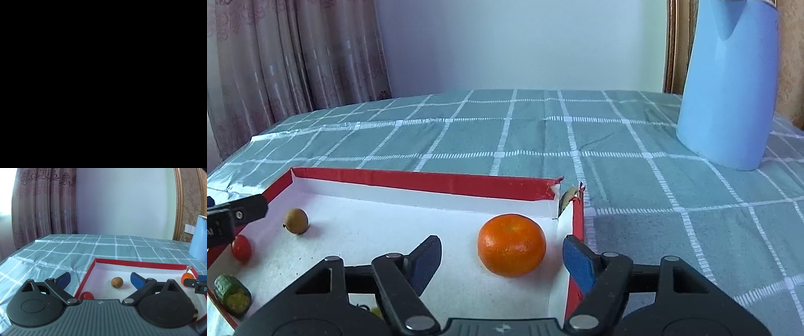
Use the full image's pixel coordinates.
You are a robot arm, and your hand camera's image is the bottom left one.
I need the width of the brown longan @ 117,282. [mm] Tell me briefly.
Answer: About 28 mm, judging by the image.
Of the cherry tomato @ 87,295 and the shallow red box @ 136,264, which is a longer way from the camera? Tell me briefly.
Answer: The shallow red box.
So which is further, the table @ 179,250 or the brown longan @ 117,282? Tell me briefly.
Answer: Probably the table.
